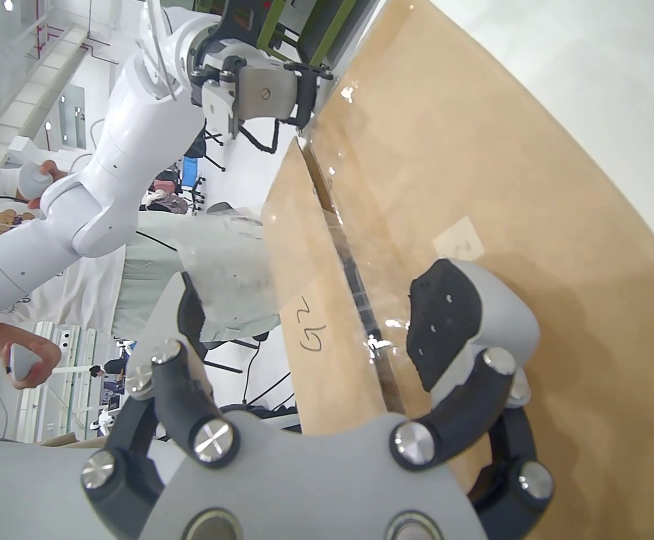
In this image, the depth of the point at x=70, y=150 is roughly 446.2 cm.
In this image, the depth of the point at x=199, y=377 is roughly 7.4 cm.
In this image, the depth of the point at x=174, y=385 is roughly 6.7 cm.
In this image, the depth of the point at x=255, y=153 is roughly 226.5 cm.
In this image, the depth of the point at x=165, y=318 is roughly 8.9 cm.
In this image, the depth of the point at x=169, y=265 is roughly 63.9 cm.
